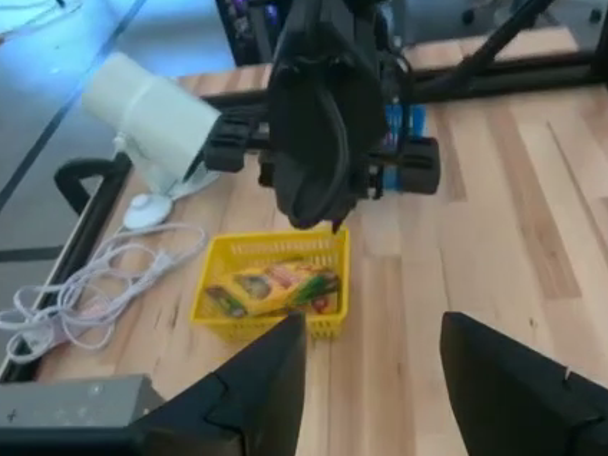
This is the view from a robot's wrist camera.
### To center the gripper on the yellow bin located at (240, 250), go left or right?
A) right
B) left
B) left

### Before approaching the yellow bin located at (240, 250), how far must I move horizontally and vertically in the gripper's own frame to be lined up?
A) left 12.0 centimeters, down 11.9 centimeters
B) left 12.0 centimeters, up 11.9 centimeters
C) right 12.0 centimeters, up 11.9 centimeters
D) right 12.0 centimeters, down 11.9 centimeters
A) left 12.0 centimeters, down 11.9 centimeters

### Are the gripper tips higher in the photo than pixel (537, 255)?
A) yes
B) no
B) no

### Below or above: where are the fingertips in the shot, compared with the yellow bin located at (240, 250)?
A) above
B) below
B) below

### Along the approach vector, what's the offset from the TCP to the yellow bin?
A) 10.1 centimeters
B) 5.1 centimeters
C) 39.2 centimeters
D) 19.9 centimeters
C) 39.2 centimeters

